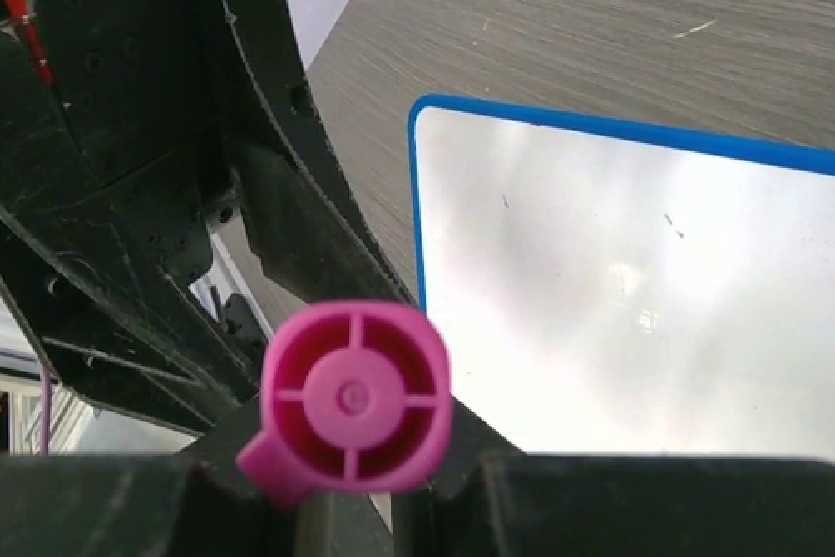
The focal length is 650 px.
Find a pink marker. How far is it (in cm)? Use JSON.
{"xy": [356, 374], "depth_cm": 6.3}
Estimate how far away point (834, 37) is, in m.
0.329
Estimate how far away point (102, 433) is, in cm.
81.9
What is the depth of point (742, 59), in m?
0.362
